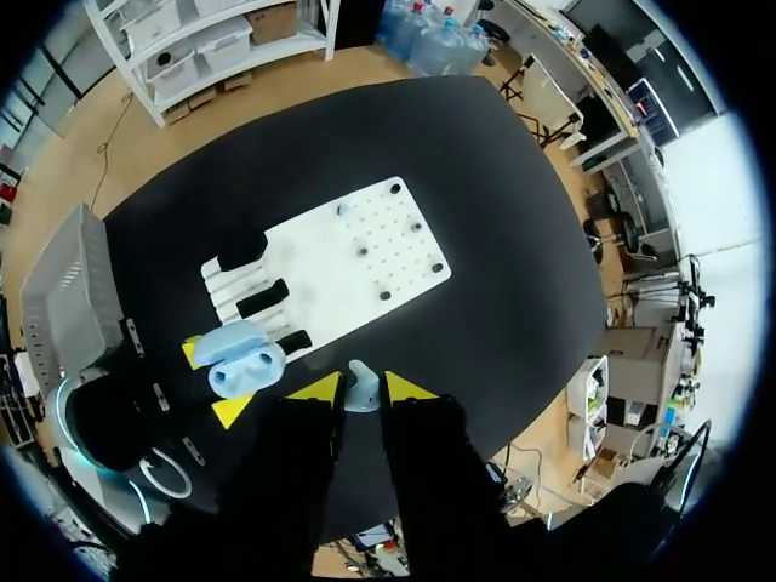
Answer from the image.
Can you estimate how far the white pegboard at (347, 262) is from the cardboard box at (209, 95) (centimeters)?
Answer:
158.0 cm.
